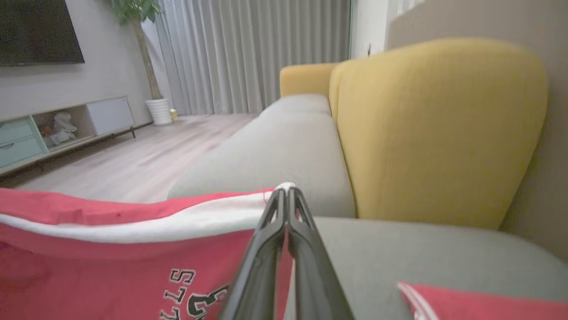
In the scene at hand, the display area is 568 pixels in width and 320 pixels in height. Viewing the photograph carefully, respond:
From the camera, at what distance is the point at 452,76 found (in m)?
0.371

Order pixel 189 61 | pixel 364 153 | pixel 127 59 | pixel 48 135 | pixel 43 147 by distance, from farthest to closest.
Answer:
pixel 189 61
pixel 127 59
pixel 48 135
pixel 43 147
pixel 364 153

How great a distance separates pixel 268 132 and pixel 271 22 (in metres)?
3.019

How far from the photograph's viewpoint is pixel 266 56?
11.262ft

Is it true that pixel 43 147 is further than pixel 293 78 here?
No

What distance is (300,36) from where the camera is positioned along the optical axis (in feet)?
10.684

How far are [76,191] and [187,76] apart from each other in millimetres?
2926

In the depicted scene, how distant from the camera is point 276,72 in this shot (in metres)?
3.519

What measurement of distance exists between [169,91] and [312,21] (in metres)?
2.641

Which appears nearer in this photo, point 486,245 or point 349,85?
point 486,245

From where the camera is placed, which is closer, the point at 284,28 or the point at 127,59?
the point at 127,59

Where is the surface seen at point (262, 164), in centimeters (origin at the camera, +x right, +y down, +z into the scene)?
(-6.9, -4.2, 70.6)

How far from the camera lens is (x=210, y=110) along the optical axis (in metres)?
3.940

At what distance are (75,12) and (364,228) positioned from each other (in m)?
3.510

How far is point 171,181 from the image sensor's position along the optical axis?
1.505 m

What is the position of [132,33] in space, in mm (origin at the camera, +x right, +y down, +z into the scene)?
(-2088, -1994, 2916)

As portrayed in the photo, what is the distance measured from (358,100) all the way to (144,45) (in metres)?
3.556

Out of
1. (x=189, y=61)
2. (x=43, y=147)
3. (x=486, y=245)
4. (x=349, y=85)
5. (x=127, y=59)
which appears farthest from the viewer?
(x=189, y=61)

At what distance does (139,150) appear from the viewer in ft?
7.220

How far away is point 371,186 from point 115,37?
366.5 centimetres

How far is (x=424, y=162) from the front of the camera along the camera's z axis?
0.431m

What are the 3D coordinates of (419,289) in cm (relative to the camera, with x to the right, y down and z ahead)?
(15.4, 12.7, 24.4)

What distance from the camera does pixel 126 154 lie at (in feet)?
6.944
